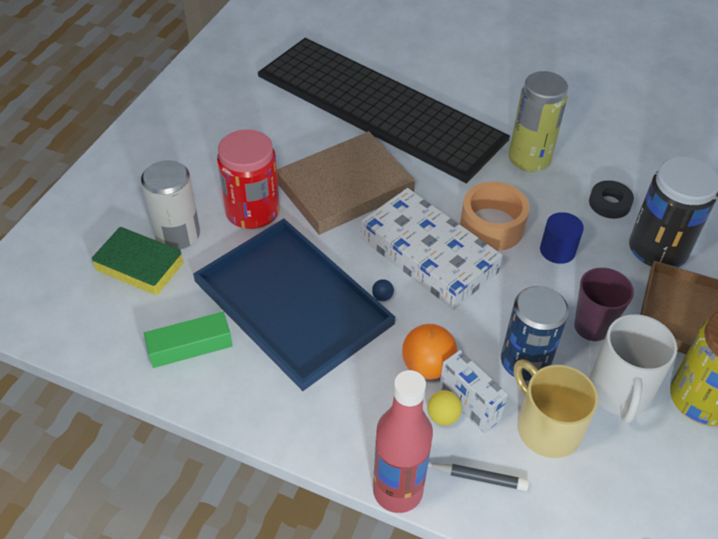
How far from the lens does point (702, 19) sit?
1.632 m

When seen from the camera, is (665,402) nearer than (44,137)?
Yes

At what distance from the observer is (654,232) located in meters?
1.179

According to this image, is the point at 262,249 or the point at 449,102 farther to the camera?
the point at 449,102

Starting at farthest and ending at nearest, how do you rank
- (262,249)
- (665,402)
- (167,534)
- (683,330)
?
(167,534) → (262,249) → (683,330) → (665,402)

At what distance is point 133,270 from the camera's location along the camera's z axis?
3.852ft

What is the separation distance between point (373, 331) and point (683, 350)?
1.354ft

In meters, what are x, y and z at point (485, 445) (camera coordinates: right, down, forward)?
(0.154, 0.216, 1.041)

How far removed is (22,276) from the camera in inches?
47.24

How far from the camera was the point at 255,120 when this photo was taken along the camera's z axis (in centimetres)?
142.1

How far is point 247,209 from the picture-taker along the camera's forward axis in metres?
1.226

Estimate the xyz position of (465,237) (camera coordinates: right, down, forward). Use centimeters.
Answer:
(15.1, -4.5, 120.6)

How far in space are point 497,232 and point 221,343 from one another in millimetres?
418

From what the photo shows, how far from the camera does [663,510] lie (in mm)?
991

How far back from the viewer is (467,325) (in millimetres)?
1158

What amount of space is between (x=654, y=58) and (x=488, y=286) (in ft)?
2.106

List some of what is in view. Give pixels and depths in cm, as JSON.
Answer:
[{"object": "box", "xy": [343, 182], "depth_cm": 129.1}, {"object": "bottle", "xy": [402, 447], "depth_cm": 87.1}]

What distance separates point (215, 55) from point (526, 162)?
59.8 centimetres
